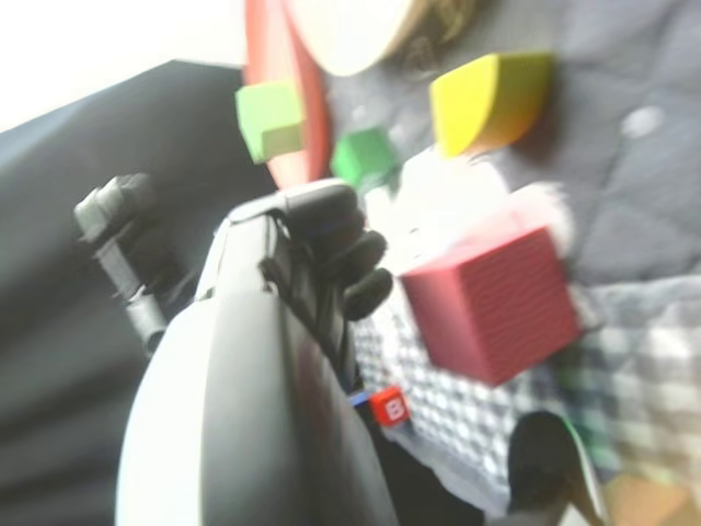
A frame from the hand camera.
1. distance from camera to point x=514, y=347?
~14.0 cm
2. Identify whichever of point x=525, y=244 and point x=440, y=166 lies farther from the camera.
point x=440, y=166
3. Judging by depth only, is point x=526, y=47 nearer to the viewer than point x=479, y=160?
yes
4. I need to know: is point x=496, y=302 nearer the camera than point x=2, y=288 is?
yes
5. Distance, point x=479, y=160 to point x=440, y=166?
~3.4 cm
